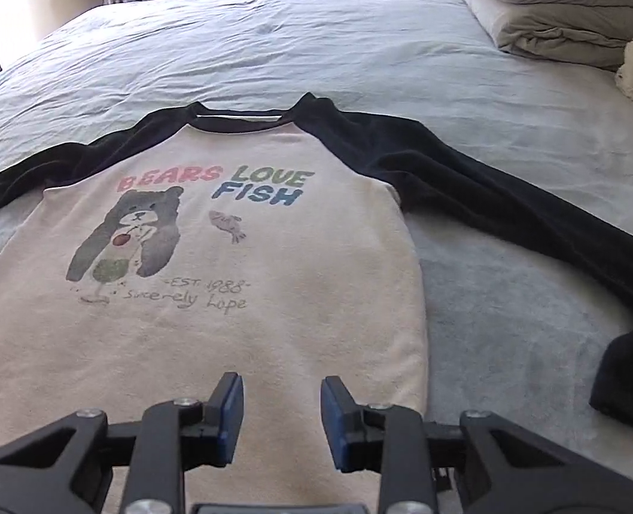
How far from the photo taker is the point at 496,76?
0.562m

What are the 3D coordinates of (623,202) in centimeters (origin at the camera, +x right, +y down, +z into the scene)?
(29.2, -5.5, 34.7)

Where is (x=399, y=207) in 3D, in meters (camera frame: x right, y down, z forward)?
(0.066, -0.040, 0.350)

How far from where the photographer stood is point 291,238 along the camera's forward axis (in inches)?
13.03

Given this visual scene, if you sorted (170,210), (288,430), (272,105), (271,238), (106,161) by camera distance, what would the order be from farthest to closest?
(272,105)
(106,161)
(170,210)
(271,238)
(288,430)

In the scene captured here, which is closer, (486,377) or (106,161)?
(486,377)

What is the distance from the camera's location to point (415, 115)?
1.583 ft

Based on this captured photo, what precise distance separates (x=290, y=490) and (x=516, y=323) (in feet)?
0.552

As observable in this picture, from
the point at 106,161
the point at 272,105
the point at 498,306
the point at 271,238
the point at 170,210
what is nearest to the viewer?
the point at 498,306

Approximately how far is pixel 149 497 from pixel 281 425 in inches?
6.80

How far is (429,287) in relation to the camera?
29.1cm

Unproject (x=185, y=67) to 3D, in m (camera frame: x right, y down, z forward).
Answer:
(-0.224, -0.336, 0.710)

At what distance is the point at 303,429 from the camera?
219 millimetres

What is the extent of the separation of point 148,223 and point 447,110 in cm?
35.3

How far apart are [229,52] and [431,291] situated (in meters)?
0.646

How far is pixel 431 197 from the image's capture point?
13.50 inches

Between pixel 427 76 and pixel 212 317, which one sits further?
pixel 427 76

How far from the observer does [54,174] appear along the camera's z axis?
44.7cm

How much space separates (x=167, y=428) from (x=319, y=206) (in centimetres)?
29.0

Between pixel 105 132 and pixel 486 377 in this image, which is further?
pixel 105 132

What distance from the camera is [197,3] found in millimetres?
1320

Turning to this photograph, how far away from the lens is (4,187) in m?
0.449

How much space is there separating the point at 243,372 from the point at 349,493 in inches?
3.67
